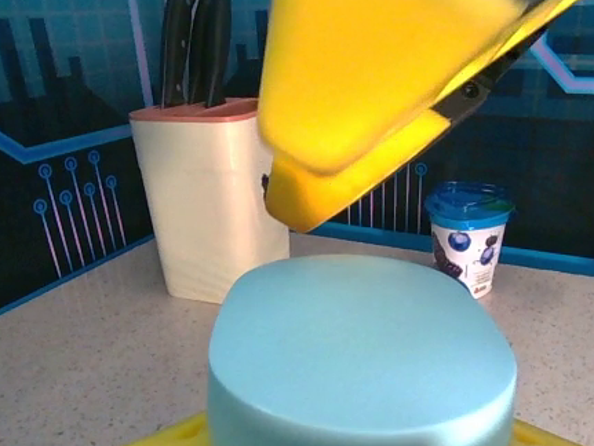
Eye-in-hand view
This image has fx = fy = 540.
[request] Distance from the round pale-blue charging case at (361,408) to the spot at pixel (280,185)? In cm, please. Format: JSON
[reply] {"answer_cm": 11.1}
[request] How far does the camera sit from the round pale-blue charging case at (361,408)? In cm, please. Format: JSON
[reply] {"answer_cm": 5.5}
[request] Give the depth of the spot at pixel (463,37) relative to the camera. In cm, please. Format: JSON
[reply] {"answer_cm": 6.7}
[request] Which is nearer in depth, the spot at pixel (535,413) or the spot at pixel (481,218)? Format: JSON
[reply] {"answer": "spot at pixel (535,413)"}
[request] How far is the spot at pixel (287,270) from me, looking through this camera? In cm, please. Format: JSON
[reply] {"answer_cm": 9.1}
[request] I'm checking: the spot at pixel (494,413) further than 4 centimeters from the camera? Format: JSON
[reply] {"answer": true}
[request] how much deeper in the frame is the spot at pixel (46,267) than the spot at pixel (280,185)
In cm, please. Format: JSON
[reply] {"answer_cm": 53.4}
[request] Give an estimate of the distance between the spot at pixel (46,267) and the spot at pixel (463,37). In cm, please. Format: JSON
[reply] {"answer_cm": 71.4}
